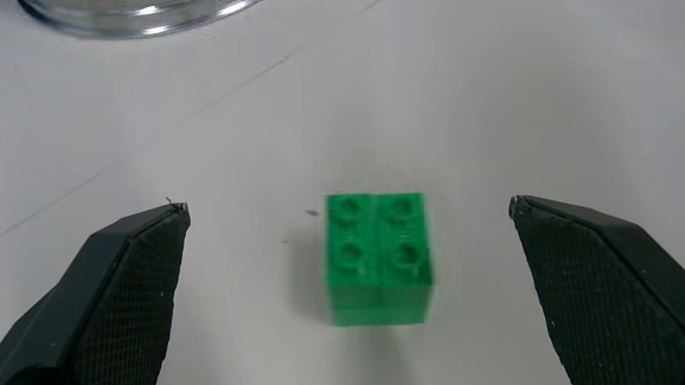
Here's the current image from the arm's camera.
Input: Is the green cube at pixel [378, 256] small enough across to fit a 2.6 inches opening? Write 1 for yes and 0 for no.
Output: 1
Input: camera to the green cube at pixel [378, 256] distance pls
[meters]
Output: around 0.139 meters
